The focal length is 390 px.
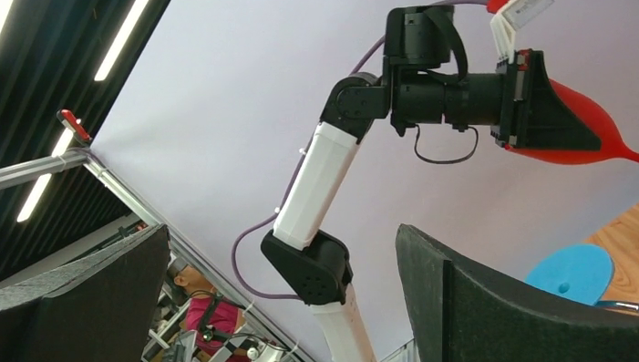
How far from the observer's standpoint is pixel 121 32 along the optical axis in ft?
8.650

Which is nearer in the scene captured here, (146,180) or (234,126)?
(234,126)

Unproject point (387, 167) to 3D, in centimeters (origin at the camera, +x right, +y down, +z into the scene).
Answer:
(14.3, -2.9, 83.9)

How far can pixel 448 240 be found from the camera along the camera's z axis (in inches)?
33.64

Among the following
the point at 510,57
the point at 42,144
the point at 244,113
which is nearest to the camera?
the point at 510,57

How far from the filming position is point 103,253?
0.340 ft

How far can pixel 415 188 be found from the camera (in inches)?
33.02

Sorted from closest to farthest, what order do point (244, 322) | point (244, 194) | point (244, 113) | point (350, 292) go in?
point (350, 292) → point (244, 113) → point (244, 194) → point (244, 322)

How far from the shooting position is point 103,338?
0.315 ft

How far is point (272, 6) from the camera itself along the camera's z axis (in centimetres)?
79.6

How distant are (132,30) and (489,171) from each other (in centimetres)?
276.0

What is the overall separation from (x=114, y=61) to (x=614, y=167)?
9.877ft

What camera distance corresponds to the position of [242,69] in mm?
847

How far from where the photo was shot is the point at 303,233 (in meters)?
0.516

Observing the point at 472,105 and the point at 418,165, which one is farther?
the point at 418,165

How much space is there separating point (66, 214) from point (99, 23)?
7.858ft

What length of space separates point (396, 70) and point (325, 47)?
396 millimetres

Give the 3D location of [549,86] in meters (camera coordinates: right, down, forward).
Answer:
(0.230, -0.095, 0.404)

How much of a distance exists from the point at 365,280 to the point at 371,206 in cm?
18.4

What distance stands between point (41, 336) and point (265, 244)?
1.503 feet

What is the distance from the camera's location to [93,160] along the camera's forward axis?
3.233ft

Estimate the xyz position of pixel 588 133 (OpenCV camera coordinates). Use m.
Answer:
(0.277, -0.049, 0.417)
